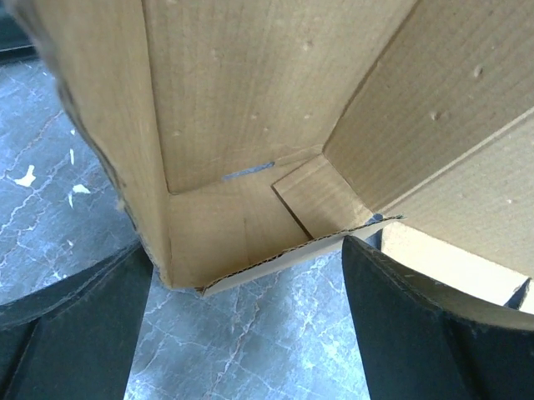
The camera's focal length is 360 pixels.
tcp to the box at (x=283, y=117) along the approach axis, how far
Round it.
0.04 m
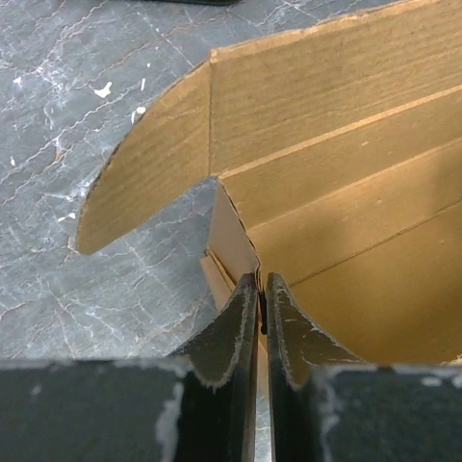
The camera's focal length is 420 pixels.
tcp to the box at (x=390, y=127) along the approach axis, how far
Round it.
0.05 m
